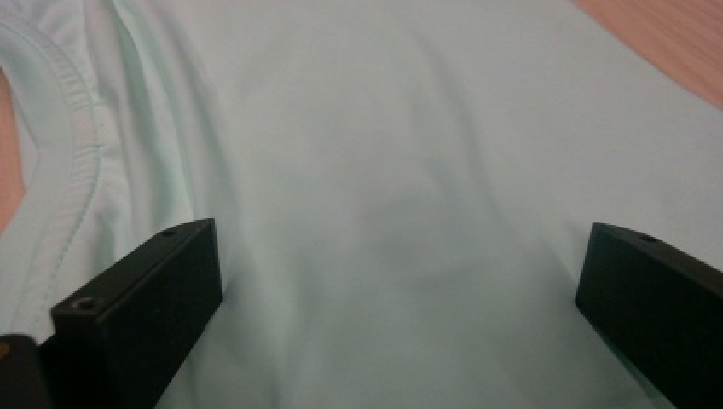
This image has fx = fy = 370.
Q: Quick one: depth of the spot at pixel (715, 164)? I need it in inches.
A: 4.6 inches
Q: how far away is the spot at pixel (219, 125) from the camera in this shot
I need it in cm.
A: 10.7 centimeters
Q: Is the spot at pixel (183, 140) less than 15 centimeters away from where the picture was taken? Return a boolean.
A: True
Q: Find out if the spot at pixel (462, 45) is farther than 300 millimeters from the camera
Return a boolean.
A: False
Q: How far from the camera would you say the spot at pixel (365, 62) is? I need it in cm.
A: 13.7 centimeters
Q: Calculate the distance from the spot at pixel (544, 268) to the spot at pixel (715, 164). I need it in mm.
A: 80 millimeters
